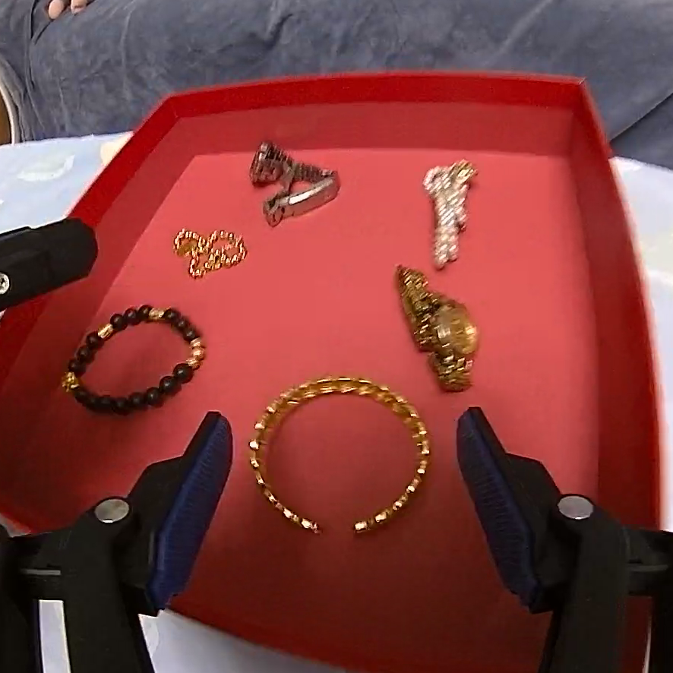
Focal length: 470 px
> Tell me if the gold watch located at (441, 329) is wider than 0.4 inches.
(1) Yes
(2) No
(1)
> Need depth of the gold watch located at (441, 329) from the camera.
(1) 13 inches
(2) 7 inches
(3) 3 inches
(2)
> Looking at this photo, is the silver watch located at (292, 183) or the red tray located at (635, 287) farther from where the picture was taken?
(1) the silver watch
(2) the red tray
(1)
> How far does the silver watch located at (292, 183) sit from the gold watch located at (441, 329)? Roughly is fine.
5 inches
